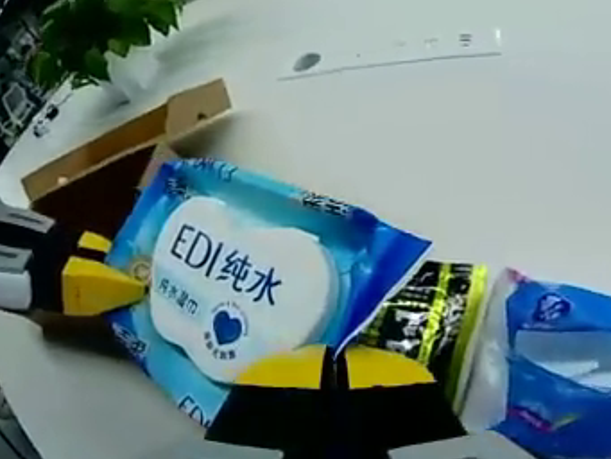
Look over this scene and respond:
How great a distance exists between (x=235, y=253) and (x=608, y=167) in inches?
10.46

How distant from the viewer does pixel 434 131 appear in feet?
1.018

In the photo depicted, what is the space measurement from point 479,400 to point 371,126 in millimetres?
267

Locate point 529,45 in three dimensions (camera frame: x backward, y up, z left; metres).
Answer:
(-0.313, 0.189, -0.236)

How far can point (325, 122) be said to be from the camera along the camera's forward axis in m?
0.384

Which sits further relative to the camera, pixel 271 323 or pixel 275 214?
pixel 275 214

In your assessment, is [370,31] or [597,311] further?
[370,31]

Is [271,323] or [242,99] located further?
[242,99]

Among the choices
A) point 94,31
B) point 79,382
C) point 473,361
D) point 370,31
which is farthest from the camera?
point 94,31

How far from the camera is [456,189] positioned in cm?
27.1

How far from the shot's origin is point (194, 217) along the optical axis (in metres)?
0.188

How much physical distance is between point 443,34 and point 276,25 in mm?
340

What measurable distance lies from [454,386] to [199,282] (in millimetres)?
150

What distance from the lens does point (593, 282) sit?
0.608 ft

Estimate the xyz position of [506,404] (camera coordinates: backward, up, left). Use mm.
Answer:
(-147, -86, -91)

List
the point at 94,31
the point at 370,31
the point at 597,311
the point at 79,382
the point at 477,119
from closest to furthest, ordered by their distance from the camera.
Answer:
the point at 597,311 < the point at 477,119 < the point at 79,382 < the point at 370,31 < the point at 94,31

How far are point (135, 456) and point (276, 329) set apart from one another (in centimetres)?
24.5

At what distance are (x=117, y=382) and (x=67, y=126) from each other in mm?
909

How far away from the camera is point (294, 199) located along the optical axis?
0.510 ft

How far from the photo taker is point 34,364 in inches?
15.47

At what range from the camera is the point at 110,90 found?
0.710 metres

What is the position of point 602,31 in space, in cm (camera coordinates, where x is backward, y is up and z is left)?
(-27.4, 20.6, -32.4)

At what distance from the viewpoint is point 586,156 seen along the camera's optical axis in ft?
0.744
